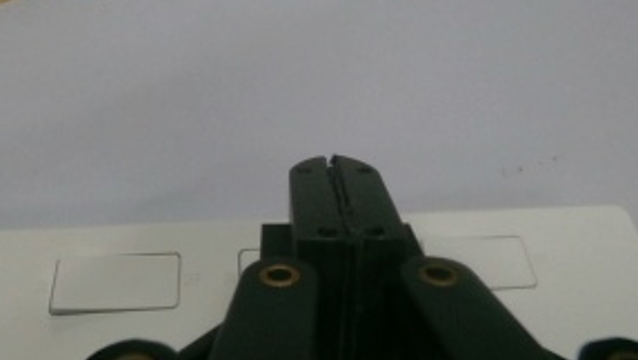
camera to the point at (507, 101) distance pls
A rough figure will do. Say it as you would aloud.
One hundred ninety millimetres.

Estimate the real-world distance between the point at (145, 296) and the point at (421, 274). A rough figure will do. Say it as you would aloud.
Sixty-nine millimetres.

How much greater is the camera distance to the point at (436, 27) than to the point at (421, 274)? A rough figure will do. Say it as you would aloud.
One hundred thirty-five millimetres.

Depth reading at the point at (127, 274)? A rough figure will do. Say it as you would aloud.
One hundred thirteen millimetres.

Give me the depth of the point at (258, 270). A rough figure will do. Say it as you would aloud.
Seventy-one millimetres.

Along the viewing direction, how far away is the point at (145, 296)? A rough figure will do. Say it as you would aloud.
One hundred eleven millimetres.

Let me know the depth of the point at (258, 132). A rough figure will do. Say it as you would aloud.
One hundred seventy-one millimetres.

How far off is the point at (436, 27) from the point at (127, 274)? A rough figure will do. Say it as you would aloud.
One hundred sixty-one millimetres.

